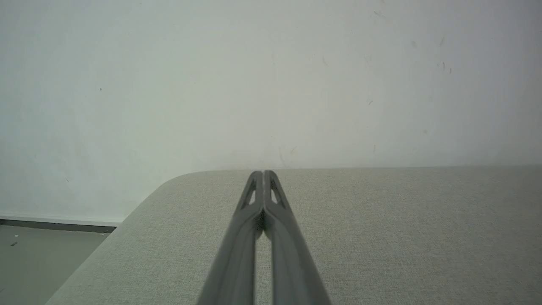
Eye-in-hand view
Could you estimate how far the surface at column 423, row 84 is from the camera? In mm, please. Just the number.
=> 502
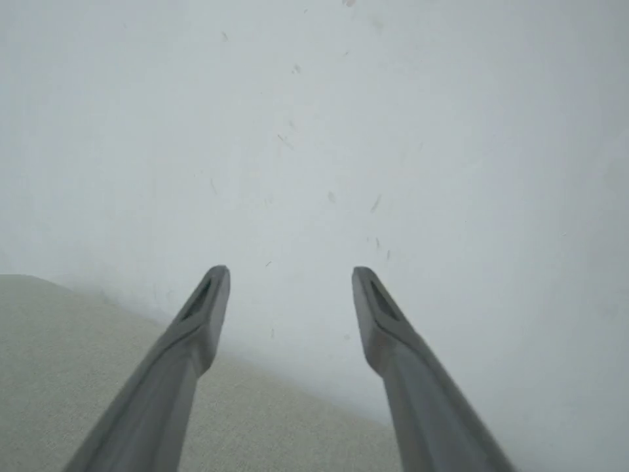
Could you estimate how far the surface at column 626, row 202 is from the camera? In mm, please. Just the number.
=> 328
